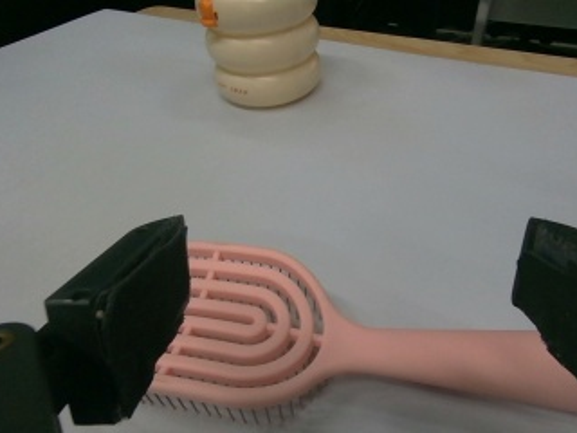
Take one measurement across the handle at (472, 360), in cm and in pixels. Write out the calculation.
Physical span ≈ 2.4 cm
Opposite edges: (467, 392), (478, 330)
Apparent span = √((478 - 467)² + (392 - 330)²) = 63 px
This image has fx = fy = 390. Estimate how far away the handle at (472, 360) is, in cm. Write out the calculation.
Distance from the camera = focal length × physical span / apparent span = 390 × 2.4 / 63 = 14.9 cm
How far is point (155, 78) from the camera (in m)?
0.42
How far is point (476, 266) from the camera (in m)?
0.21
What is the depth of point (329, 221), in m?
0.25
